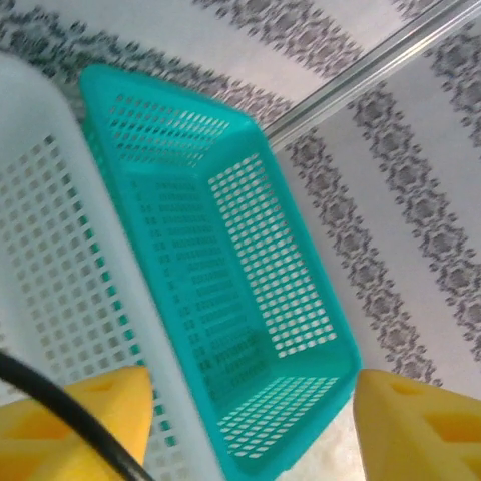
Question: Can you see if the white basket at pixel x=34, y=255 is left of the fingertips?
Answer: yes

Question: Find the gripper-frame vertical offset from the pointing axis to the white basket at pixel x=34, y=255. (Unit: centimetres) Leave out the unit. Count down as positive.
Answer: 5.8

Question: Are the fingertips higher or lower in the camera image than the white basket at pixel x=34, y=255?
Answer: lower

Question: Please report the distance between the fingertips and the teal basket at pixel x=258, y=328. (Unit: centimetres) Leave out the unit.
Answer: 40.8

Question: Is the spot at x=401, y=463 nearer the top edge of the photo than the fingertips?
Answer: no

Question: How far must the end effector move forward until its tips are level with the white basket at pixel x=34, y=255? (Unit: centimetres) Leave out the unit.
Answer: 17.8

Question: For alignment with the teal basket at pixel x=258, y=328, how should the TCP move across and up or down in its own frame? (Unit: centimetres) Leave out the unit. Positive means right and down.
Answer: (0.7, 24.0)

